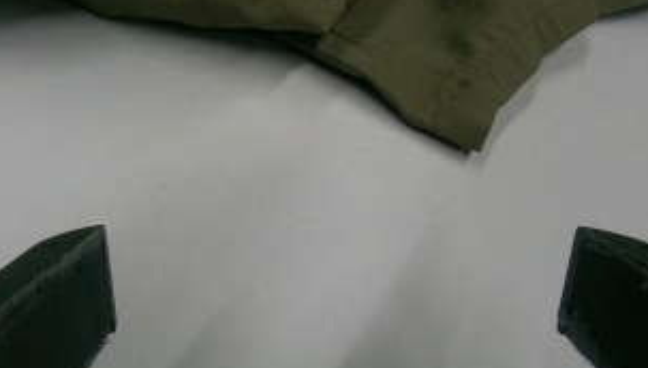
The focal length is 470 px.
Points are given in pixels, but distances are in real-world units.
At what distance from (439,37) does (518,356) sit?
5.75 inches

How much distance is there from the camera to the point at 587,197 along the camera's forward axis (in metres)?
0.197

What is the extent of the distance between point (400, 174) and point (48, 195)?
12.3 centimetres

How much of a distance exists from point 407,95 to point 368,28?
0.135 feet

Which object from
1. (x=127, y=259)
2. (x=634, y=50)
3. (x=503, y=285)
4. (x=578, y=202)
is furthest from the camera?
(x=634, y=50)

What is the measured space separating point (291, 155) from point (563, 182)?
4.53 inches

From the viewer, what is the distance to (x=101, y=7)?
0.195 meters

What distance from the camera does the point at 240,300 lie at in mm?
134

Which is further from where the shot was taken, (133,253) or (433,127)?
(433,127)

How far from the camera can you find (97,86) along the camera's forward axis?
173 millimetres

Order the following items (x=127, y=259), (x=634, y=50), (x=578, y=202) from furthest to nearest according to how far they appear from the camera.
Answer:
(x=634, y=50) > (x=578, y=202) > (x=127, y=259)

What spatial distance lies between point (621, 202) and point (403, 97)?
0.331 ft

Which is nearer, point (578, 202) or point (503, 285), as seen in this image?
point (503, 285)

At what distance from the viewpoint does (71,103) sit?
164mm

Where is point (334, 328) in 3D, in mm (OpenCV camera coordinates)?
(3, 43, 135)

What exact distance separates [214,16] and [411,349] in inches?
5.92

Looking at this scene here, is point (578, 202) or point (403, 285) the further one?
point (578, 202)

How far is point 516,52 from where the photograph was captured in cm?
22.1

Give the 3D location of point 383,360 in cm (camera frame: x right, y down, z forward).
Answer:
(1.7, 5.1, 13.3)

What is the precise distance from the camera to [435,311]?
0.483 feet

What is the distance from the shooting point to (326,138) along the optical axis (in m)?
0.184

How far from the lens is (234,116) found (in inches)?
7.05

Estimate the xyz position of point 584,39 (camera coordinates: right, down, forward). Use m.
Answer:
(0.149, -0.083, 0.280)
